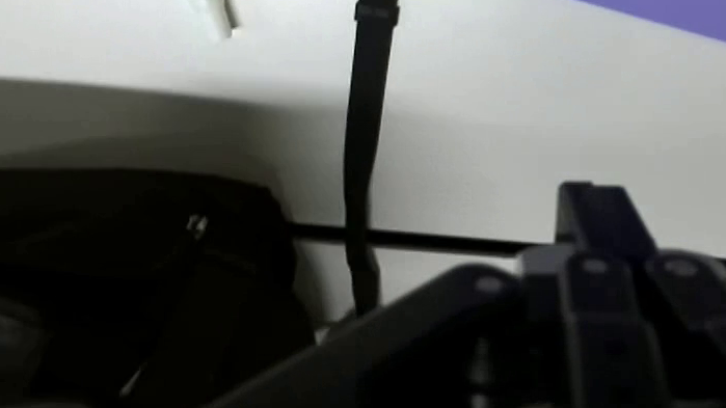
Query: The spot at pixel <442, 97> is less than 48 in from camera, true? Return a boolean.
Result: true
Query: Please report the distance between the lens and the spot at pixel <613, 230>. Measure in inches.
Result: 5.5 in
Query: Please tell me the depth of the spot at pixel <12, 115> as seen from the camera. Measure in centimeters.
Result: 61.0 cm
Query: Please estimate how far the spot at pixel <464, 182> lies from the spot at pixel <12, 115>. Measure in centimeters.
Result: 34.6 cm
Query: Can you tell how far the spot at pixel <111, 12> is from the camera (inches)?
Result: 21.8 in
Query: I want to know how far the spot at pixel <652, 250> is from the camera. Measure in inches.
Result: 5.2 in
